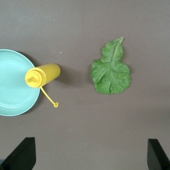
How far left or right of the fingertips is the green lettuce leaf at (111, 70)?
A) right 3.1 cm
B) left 3.1 cm
Answer:
A
remaining fingertip advance to the green lettuce leaf at (111, 70)?
A) 39.6 cm
B) 81.2 cm
C) 166.3 cm
Answer:
A
How big a vertical shift, in the gripper frame, aims the gripper at the green lettuce leaf at (111, 70)?
A) down 2.3 cm
B) up 2.3 cm
Answer:
B
